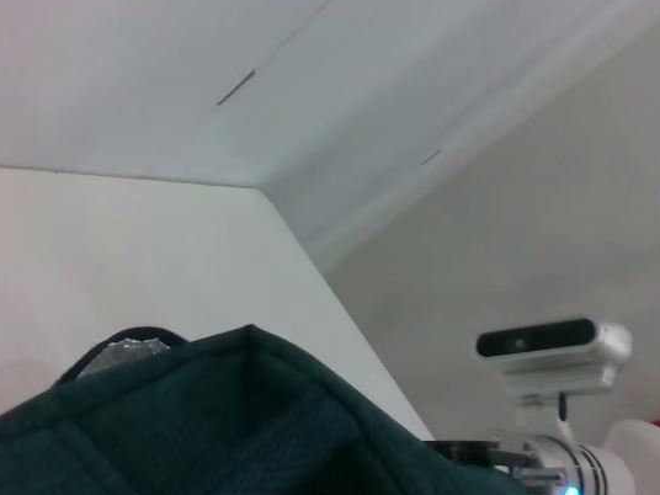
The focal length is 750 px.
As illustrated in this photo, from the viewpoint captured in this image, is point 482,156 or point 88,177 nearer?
point 88,177

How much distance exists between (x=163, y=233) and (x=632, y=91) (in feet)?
3.347

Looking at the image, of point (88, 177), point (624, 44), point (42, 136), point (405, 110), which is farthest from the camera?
point (624, 44)

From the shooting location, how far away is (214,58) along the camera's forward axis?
55.0 cm

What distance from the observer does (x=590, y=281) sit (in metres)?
1.425

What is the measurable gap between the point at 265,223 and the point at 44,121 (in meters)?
0.381

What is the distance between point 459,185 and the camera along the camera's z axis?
57.59 inches

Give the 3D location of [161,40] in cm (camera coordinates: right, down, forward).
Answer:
(-11.0, -13.6, 48.9)

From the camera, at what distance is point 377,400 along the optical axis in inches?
31.67

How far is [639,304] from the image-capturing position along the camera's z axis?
4.624 feet

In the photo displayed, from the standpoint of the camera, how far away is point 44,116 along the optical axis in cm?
48.7

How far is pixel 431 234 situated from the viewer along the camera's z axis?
4.881 ft

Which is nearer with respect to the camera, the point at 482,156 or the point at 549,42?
the point at 549,42

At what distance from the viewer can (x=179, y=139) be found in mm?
638

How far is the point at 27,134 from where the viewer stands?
0.494 metres

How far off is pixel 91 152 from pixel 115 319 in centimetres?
13.9

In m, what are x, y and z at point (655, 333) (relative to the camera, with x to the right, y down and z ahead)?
(0.595, 0.157, 1.410)

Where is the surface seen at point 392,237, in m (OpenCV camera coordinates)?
(0.124, -0.021, 1.507)

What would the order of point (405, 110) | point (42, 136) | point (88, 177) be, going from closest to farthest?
point (42, 136), point (88, 177), point (405, 110)

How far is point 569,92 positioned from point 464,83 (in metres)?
0.477

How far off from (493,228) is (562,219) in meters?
0.124

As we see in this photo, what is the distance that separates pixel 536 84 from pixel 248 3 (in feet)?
2.664
